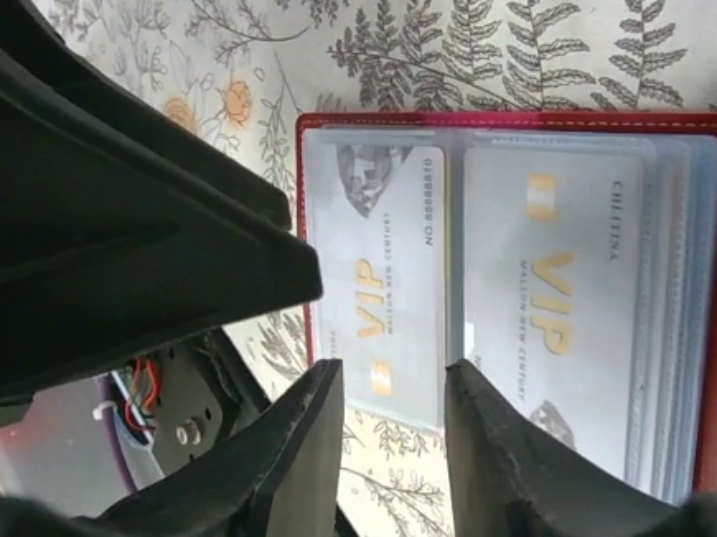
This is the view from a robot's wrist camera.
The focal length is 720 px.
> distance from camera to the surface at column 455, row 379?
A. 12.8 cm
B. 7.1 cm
A. 12.8 cm
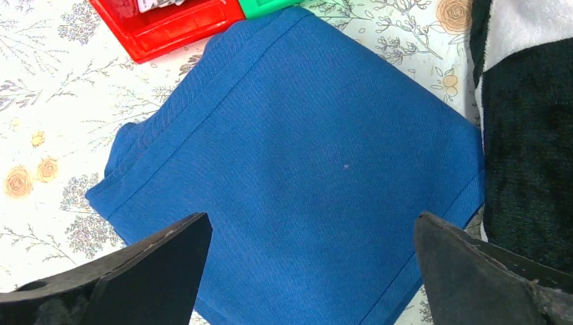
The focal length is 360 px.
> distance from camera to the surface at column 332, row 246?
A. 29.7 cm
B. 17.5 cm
A. 29.7 cm
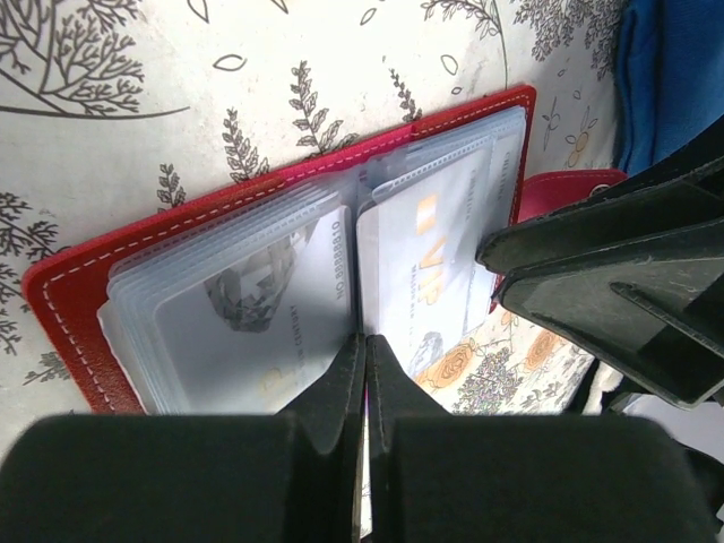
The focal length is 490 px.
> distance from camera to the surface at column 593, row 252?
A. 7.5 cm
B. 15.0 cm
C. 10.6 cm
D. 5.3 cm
B. 15.0 cm
